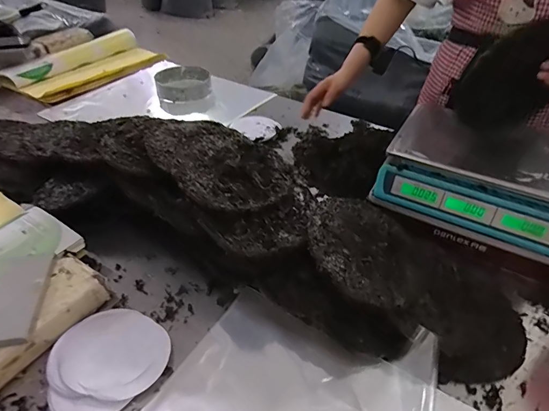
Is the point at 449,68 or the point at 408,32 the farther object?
the point at 408,32

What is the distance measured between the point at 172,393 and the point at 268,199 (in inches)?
11.94

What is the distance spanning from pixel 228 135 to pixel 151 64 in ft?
2.809

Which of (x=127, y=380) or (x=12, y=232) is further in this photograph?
(x=12, y=232)

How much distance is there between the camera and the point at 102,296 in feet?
2.007

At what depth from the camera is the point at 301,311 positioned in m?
0.567

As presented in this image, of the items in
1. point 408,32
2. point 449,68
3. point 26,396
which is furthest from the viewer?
point 408,32

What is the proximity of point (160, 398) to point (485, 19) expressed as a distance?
2.981 feet

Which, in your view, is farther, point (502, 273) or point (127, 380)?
point (502, 273)

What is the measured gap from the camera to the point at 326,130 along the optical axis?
1.046m

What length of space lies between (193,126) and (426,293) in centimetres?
51.1

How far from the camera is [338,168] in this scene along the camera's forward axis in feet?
2.803

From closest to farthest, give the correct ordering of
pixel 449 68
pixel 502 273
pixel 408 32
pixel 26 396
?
1. pixel 26 396
2. pixel 502 273
3. pixel 449 68
4. pixel 408 32

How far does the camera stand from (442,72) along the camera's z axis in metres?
0.899

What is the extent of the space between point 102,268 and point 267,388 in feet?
1.185

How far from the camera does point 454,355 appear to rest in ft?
1.738

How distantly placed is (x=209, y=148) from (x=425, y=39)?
1.132 m

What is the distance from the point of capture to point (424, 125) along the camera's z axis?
91.8cm

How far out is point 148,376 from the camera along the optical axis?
522mm

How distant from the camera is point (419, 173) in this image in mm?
674

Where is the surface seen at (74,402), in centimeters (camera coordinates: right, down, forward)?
(-26.2, 25.9, 50.5)

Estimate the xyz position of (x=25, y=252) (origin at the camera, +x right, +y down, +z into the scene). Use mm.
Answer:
(-416, 79, 643)

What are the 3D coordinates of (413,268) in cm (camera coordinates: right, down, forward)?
(21.3, 9.7, 57.5)
